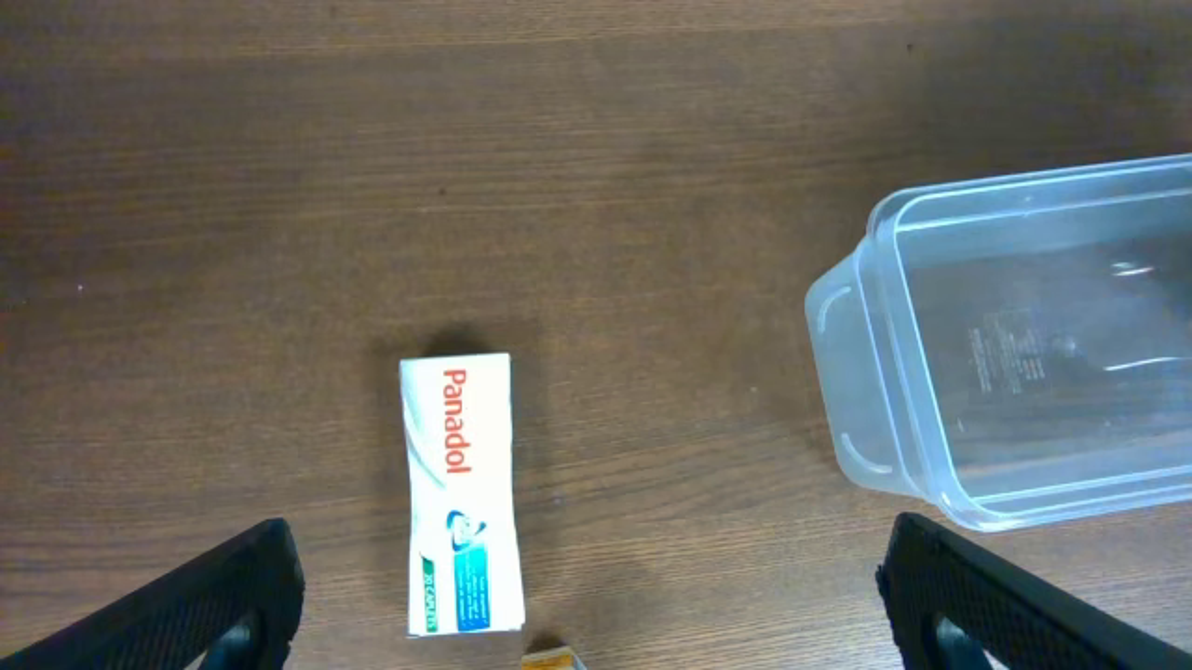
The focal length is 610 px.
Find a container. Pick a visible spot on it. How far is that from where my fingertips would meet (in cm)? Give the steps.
Where the fingertips would meet: at (591, 550), depth ~ 9.5 cm
Container: at (999, 315), depth ~ 33.7 cm
Forward = object depth - fingertip depth = 33.7 - 9.5 = 24.2 cm
Right of the fingertips ~ 22.7 cm
Down from the fingertips ~ -4.6 cm
Straight-line distance = sqrt(forward**2 + right**2 + down**2) = sqrt(24.2**2 + 22.7**2 + (-4.6)**2) = 33.5 cm
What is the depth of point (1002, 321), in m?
0.336
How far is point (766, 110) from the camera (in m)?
0.355
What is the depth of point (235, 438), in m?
0.294
